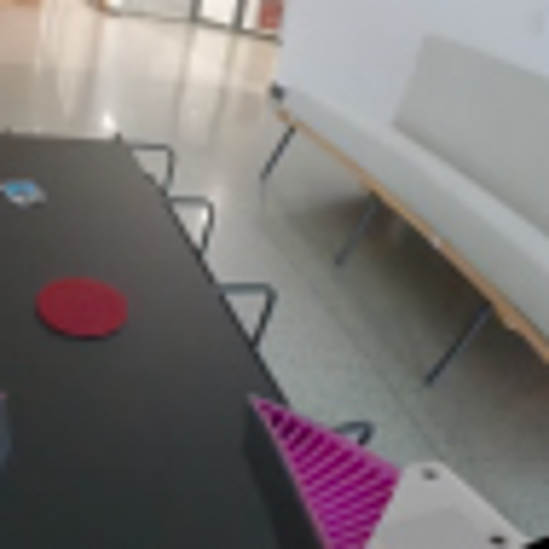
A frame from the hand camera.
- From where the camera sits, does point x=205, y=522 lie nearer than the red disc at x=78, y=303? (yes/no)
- yes
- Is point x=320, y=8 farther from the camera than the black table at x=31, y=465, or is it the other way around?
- point x=320, y=8
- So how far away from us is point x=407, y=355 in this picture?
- approximately 1.27 m
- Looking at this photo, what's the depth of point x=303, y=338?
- approximately 1.21 m
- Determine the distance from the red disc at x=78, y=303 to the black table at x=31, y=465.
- approximately 0.20 m
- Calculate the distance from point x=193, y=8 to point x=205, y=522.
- approximately 7.65 m
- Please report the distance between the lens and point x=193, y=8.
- approximately 6.70 m
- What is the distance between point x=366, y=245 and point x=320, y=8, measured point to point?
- approximately 2.10 m
